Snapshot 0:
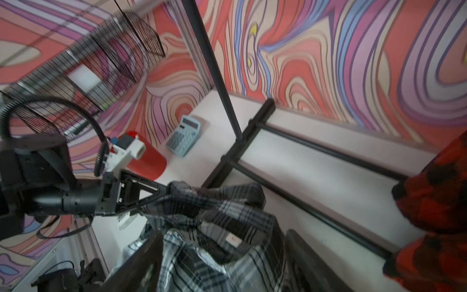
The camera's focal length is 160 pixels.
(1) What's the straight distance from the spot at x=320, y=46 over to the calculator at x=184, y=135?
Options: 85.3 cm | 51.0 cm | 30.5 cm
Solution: 51.0 cm
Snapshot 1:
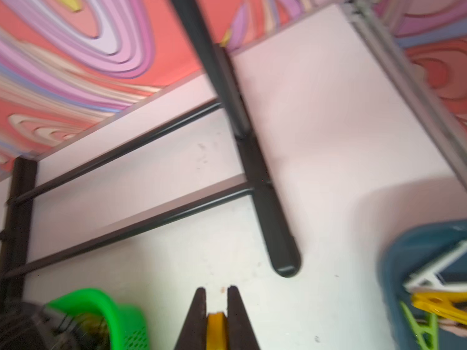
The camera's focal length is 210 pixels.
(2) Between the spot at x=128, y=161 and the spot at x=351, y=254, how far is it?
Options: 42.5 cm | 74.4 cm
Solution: 42.5 cm
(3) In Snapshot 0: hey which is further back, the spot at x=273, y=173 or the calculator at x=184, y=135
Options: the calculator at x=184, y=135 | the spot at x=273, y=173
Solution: the calculator at x=184, y=135
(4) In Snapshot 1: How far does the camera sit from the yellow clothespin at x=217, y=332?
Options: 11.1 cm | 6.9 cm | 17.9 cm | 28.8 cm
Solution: 6.9 cm
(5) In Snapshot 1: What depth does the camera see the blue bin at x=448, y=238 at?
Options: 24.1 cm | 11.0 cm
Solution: 24.1 cm
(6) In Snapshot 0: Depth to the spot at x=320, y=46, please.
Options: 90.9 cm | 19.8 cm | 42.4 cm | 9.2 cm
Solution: 42.4 cm
